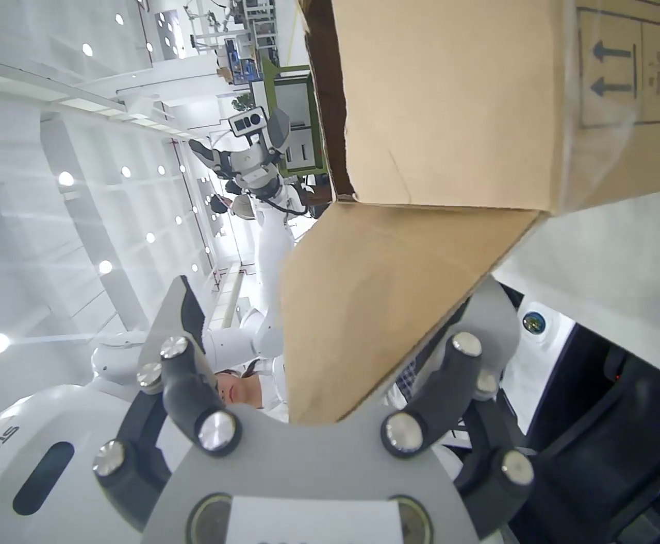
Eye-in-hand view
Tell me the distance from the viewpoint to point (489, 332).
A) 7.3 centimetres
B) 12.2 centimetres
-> A) 7.3 centimetres
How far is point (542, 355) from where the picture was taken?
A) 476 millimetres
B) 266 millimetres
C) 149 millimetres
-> A) 476 millimetres
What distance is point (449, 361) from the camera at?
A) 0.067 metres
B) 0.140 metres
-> A) 0.067 metres
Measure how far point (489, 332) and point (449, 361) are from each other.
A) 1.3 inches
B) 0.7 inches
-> B) 0.7 inches
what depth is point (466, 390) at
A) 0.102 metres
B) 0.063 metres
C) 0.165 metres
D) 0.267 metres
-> B) 0.063 metres
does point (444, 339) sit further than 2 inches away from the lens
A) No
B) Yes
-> B) Yes
